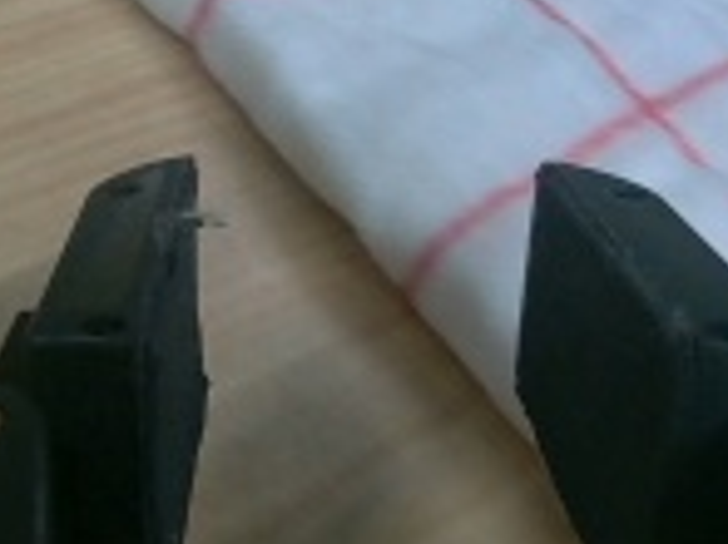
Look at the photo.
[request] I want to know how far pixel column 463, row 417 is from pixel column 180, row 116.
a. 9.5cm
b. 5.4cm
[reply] b. 5.4cm
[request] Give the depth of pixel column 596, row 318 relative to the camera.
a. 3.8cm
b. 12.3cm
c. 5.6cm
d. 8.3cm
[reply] d. 8.3cm
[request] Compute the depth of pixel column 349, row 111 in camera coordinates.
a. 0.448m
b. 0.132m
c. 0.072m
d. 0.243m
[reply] b. 0.132m
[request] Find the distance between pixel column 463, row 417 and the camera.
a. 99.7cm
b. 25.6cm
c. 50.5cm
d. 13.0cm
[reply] d. 13.0cm
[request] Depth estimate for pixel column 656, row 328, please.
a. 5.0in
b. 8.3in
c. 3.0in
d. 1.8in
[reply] c. 3.0in
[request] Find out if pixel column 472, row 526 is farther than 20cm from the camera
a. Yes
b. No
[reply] b. No
